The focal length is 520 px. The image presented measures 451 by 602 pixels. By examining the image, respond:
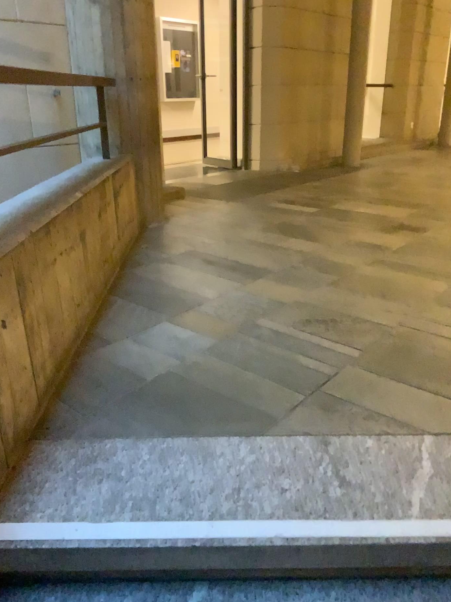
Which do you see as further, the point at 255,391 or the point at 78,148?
the point at 78,148

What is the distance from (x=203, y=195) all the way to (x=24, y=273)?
327cm

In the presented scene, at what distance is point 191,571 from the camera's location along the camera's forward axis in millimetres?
1175

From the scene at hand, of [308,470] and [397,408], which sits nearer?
[308,470]

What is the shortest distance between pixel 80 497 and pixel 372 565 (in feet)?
2.23

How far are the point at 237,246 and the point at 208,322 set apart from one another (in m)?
1.09

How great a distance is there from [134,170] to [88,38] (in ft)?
2.71

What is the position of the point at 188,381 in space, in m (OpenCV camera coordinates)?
(-0.12, 0.26, 1.69)

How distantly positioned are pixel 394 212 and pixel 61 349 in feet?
10.1

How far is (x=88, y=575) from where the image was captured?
1.19 m

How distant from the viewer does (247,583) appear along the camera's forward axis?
1.18m

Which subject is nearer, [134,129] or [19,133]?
[134,129]

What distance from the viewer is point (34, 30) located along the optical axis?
3.58 meters

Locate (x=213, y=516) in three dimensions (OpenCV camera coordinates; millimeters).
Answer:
(-27, 474, 1149)

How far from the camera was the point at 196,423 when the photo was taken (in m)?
1.48

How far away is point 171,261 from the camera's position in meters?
2.83

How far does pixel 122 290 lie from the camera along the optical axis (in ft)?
8.01

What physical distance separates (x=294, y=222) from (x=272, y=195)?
42.7 inches

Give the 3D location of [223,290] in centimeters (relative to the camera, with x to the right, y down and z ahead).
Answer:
(-1, -5, 243)

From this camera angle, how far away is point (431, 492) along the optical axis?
1.22 metres

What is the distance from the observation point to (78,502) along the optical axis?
3.98ft

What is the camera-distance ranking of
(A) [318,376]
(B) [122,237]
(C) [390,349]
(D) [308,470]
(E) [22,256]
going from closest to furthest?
1. (D) [308,470]
2. (E) [22,256]
3. (A) [318,376]
4. (C) [390,349]
5. (B) [122,237]

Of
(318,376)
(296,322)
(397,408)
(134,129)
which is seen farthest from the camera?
(134,129)
